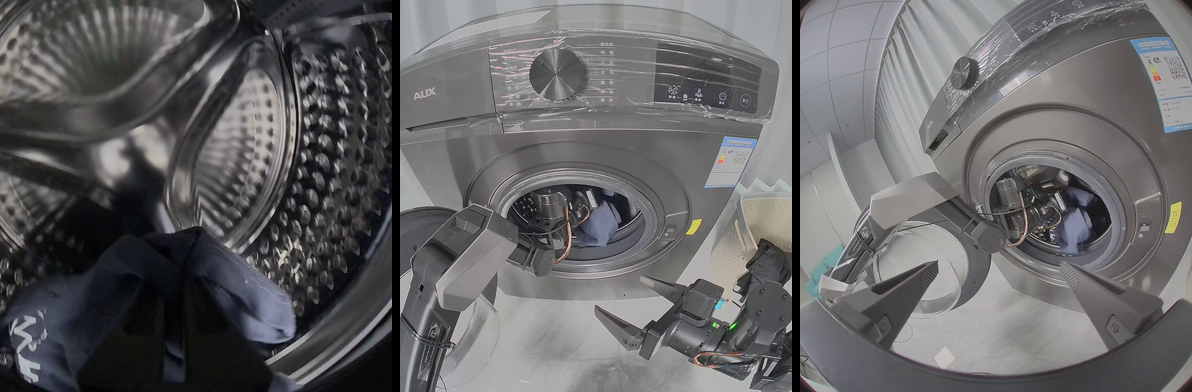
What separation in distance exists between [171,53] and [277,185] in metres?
0.264

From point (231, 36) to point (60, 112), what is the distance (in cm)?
21.9

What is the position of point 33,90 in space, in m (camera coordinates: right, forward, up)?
(-0.174, 0.121, 0.111)

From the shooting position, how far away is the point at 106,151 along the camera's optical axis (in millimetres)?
167

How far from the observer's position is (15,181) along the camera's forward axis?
15.4 cm

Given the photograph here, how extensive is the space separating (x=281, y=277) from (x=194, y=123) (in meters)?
0.257

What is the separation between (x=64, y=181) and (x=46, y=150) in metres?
0.041

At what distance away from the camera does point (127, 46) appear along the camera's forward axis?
0.131m

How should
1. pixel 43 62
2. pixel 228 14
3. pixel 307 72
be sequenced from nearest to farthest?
pixel 43 62
pixel 228 14
pixel 307 72

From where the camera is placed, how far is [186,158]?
0.648 feet

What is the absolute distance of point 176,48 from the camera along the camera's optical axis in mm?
150

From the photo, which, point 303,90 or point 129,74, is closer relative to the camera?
point 129,74

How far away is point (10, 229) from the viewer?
15.4 centimetres

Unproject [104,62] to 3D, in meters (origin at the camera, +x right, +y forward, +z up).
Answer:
(-0.088, 0.131, 0.132)

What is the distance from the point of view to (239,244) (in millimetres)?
318

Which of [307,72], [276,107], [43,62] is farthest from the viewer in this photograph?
[276,107]

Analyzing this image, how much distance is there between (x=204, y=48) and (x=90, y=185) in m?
0.203

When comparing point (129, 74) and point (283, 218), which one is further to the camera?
point (283, 218)

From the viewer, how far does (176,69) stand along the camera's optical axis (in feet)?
0.510

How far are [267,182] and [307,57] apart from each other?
21.0cm

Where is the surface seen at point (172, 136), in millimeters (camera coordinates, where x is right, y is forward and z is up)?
(-24, 180, 63)

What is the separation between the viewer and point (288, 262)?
0.850ft

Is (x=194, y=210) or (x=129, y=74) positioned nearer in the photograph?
(x=129, y=74)
